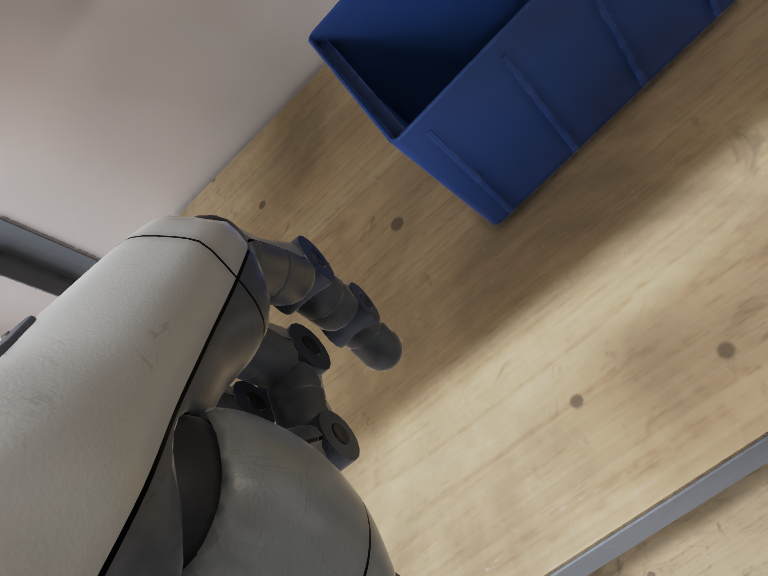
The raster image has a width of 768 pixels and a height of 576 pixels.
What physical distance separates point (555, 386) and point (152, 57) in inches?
18.35

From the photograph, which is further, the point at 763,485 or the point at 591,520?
the point at 763,485

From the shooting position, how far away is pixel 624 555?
89.0 centimetres

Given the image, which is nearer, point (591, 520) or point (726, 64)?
point (591, 520)

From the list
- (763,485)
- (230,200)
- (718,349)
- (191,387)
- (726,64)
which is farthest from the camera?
(763,485)

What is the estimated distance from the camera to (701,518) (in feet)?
2.799

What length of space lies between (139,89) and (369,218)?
0.866 ft

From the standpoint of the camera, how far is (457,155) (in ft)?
1.378

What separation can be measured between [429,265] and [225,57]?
308mm

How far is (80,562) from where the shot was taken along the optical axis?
72 millimetres

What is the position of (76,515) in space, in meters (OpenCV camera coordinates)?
(-0.033, 0.025, 0.075)

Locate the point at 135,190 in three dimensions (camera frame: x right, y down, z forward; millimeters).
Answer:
(-260, -102, 723)

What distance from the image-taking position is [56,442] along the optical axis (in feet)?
0.256

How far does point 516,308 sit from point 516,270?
28 millimetres

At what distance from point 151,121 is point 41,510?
65.8 centimetres

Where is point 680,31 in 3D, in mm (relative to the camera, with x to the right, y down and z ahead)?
(186, -161, 433)

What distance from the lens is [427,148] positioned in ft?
1.339

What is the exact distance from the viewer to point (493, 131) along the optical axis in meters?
0.422

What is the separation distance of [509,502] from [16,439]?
36.9cm

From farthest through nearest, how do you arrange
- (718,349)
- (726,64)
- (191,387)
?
(726,64)
(718,349)
(191,387)

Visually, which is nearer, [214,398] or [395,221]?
[214,398]

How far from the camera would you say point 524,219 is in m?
0.476

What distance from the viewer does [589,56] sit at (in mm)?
414
